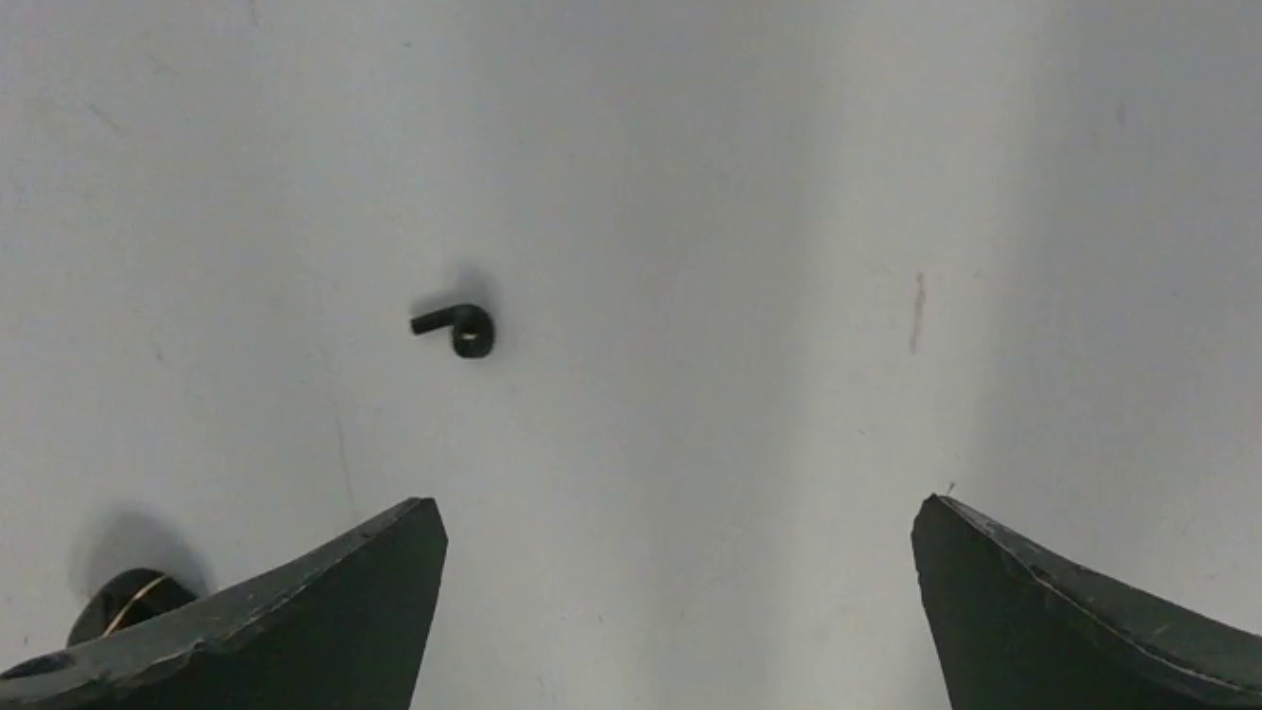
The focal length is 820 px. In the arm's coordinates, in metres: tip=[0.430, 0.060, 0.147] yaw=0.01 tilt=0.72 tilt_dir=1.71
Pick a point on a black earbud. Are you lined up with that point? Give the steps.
Black earbud: at (458, 326)
Going straight down, the gripper lands at: (722, 407)
Error right in the picture ≈ -0.089 m
Error up in the picture ≈ 0.027 m
Picture right, in the arm's axes = (cos(yaw), sin(yaw)) = (cos(0.01), sin(0.01)) = (1.000, 0.010)
Picture up, in the arm's axes = (-sin(yaw), cos(yaw)) = (-0.010, 1.000)
Move = error right · picture right + error up · picture up = -0.089 · (1.000, 0.010) + 0.027 · (-0.010, 1.000) = (-0.089, 0.026) m
Goal = tip + move = (0.430, 0.060) + (-0.089, 0.026) = (0.341, 0.086) m
Distance to move = √((-0.089)² + 0.026²) = 0.093 m
Lined up (within 0.02 m)? 0.093 ≥ 0.02, so no
